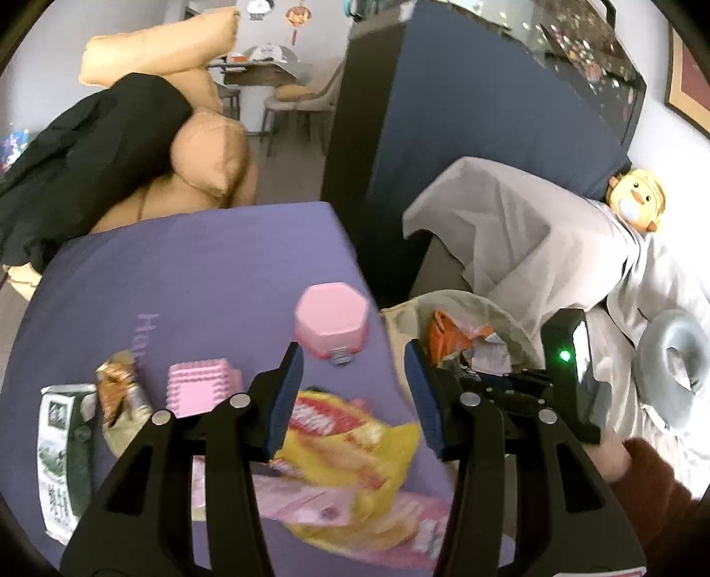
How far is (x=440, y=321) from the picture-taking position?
33.7 cm

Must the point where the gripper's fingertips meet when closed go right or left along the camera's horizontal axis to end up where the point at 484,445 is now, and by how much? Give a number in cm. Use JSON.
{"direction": "right", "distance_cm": 3.4}

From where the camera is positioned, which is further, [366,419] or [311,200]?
[311,200]

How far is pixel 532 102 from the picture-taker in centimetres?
37.5

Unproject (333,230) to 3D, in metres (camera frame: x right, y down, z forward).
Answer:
(-0.025, -0.075, 0.377)

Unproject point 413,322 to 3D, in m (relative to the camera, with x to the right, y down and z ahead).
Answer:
(0.070, 0.043, 0.300)

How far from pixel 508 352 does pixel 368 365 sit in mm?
222

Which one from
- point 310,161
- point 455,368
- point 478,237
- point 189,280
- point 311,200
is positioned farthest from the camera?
point 310,161

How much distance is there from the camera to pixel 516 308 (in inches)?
13.30

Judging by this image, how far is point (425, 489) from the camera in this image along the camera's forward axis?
0.159m

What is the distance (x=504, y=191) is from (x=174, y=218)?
0.517 metres

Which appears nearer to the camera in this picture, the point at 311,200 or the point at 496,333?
the point at 496,333

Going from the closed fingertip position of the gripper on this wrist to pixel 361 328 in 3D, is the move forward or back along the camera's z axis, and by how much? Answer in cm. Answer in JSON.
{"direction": "forward", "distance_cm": 9.8}

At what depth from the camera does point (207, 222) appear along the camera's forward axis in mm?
355

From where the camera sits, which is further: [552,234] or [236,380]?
[552,234]

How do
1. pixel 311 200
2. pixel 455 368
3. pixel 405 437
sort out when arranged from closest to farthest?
pixel 405 437, pixel 455 368, pixel 311 200

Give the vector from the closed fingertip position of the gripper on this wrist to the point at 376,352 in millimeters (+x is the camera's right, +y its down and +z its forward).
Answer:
(23, 28, 116)

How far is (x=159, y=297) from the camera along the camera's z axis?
0.828 ft

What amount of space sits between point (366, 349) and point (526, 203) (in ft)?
0.991

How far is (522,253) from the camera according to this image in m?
0.330

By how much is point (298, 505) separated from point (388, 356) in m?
0.155

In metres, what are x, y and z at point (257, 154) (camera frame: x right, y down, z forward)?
(-0.798, -1.091, 2.016)

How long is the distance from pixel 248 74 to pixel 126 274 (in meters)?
2.574

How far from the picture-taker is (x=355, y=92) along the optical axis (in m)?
0.541

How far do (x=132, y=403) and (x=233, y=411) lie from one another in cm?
16.3

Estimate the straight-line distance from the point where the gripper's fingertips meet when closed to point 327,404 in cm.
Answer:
7.1

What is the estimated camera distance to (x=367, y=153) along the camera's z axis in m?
0.477
